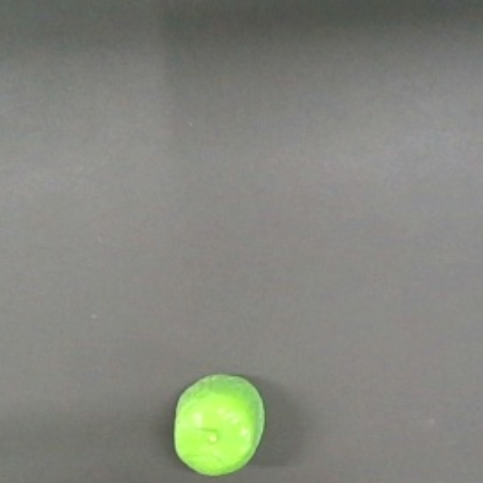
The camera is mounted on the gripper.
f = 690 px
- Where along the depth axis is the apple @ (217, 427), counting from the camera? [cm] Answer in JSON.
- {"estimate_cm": 51.6}
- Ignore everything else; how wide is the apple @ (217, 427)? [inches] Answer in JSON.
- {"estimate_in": 2.8}
